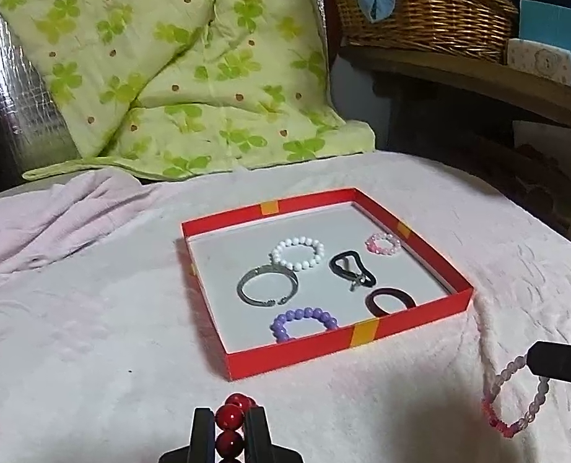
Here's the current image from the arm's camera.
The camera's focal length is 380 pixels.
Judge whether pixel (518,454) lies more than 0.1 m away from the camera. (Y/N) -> Y
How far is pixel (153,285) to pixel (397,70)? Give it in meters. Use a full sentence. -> From pixel (153,285) to pixel (397,70) it is 0.833 m.
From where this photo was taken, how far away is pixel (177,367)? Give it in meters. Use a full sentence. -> The distance between the lens and pixel (177,367) is 0.320 m.
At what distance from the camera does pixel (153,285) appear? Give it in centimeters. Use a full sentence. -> Pixel (153,285) appears at a camera distance of 42.9 cm.
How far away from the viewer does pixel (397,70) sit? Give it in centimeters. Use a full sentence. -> From where the picture was taken, pixel (397,70) is about 91.5 cm away.
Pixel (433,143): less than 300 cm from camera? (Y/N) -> Y
